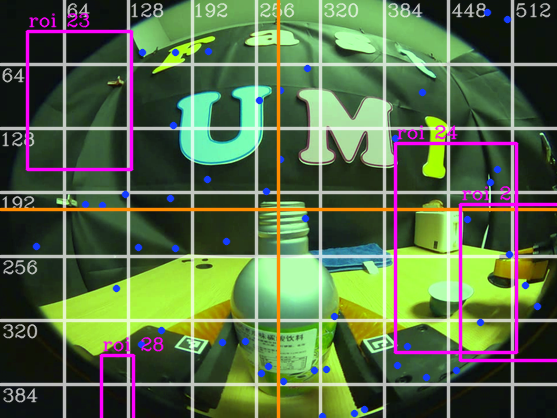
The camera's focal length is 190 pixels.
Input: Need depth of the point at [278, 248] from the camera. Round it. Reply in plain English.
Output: That's 9 cm.
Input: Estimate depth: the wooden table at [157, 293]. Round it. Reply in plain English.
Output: It's 30 cm away.
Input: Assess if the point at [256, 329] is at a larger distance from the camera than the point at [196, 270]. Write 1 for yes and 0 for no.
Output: 0
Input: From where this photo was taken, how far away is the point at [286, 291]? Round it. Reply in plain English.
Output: The depth is 8 cm.
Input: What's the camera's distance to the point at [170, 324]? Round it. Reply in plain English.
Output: 20 cm.
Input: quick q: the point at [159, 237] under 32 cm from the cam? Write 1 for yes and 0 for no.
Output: 0
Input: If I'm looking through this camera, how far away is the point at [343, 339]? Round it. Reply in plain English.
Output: It's 7 cm away.
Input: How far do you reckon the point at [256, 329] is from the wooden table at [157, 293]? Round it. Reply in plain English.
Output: Around 37 cm.
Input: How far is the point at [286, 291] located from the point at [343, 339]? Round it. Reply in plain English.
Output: That's roughly 5 cm.
